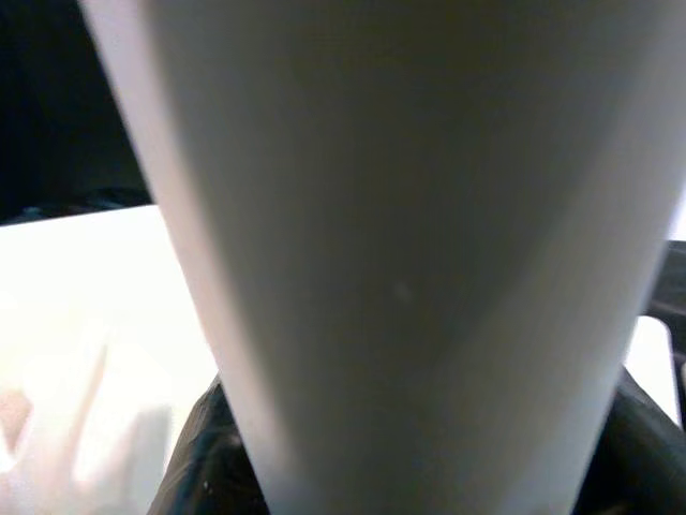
Input: So how far away from us is the leg at pixel column 398, row 246 in this picture?
Output: 4.4 centimetres.
Input: Tell me how far into the scene the spot at column 294, row 21 sits, measured from the camera.
Output: 3.6 centimetres.
Input: Is the separation between the spot at column 269, row 224 and the camera under 8 centimetres? (yes/no)
Output: Yes.
Input: Which is farther away in this picture, the spot at column 108, row 353 or the spot at column 606, row 453?
Output: The spot at column 108, row 353.
Input: Please tell me the depth of the spot at column 622, row 157 as seen from the camera.
Output: 4.3 centimetres.
